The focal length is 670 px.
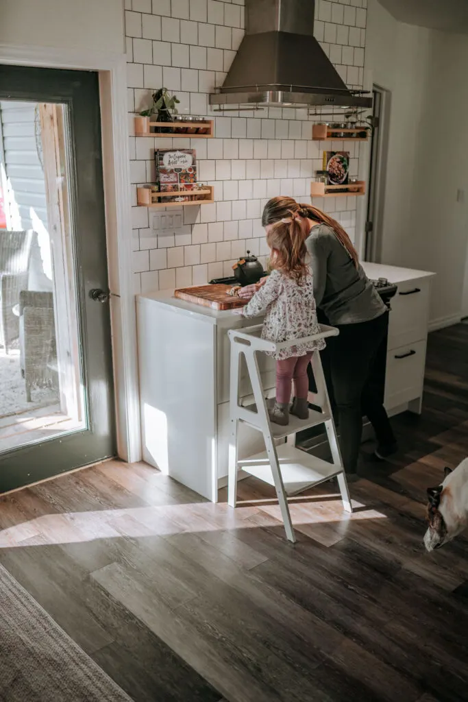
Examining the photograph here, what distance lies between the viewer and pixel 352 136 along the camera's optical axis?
161 inches

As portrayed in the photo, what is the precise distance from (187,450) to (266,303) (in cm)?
90

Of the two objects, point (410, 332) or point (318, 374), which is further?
point (410, 332)

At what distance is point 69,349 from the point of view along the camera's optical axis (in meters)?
3.36

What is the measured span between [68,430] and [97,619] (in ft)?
4.01

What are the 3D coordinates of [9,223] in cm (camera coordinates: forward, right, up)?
(302, -101, 57)

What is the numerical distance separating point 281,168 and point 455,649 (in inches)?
104

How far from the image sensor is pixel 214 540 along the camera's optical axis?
9.41ft

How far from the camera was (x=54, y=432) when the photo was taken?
11.1 ft

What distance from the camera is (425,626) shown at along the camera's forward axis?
2.38 m

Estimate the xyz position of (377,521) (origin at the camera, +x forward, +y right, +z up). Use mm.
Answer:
(3029, 647, -766)

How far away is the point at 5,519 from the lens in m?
3.03

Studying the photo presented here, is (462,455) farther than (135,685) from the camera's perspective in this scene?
Yes

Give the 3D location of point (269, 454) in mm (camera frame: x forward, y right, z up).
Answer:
(2816, 149, -431)

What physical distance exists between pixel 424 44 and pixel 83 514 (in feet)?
13.7

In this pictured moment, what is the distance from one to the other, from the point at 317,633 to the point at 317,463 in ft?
2.95

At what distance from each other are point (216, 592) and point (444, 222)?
4261 mm

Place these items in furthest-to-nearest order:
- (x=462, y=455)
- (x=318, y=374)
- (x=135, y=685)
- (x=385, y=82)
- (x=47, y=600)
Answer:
1. (x=385, y=82)
2. (x=462, y=455)
3. (x=318, y=374)
4. (x=47, y=600)
5. (x=135, y=685)

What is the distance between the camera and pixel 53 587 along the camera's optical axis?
2.56 meters

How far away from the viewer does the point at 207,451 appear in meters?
3.14

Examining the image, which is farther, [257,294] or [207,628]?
[257,294]

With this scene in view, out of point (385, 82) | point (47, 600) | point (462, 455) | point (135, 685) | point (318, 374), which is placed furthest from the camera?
point (385, 82)

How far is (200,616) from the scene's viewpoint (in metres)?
2.41
